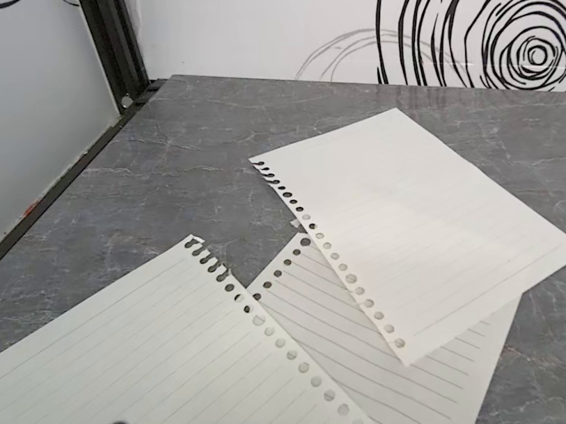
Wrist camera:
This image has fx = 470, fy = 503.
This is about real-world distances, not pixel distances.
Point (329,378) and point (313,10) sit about 360 mm from each other.
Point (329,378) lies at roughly 233 mm from the camera.
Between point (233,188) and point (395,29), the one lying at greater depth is point (395,29).
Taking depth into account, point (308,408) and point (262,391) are 24 mm apart.
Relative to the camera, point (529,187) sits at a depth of 314 mm.
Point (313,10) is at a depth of 471 mm.
